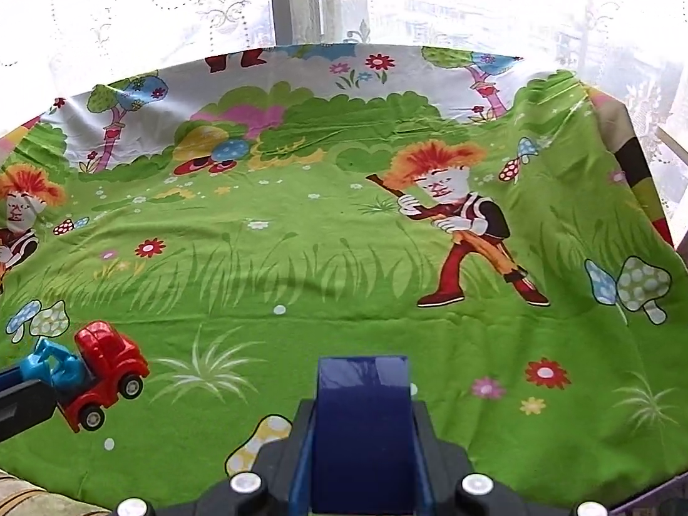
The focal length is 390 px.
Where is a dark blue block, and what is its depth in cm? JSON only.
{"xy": [363, 422], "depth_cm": 10.6}
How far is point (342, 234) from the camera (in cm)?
37.7
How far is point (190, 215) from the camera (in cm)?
41.3
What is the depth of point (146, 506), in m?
0.064
